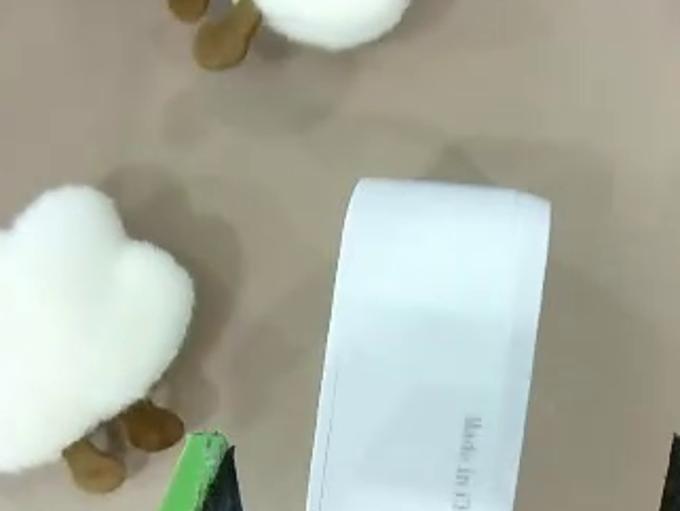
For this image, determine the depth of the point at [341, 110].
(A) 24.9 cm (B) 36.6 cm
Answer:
A
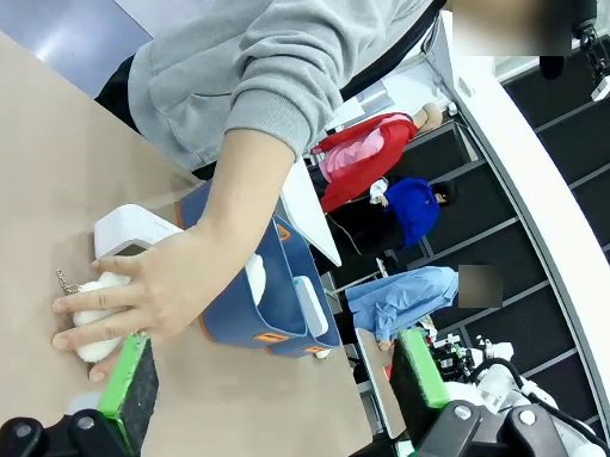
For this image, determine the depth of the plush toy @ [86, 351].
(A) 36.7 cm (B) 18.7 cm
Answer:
A
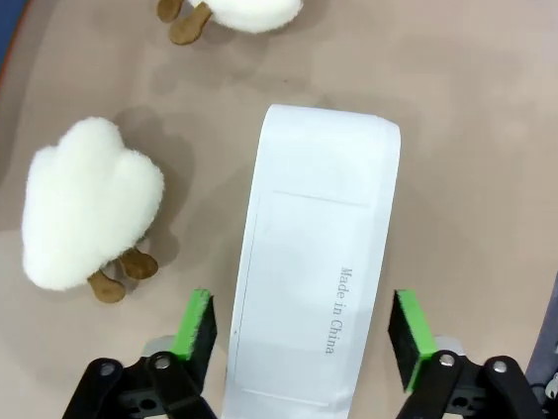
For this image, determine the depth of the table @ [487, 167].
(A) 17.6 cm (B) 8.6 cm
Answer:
A
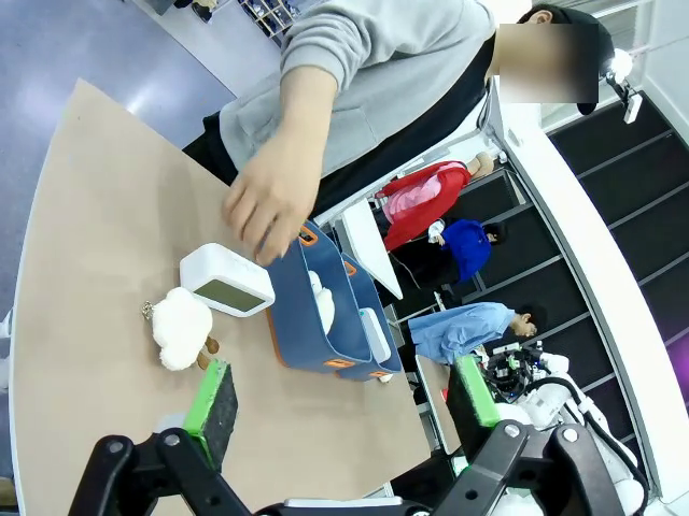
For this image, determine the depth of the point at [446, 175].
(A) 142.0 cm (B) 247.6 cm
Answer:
B
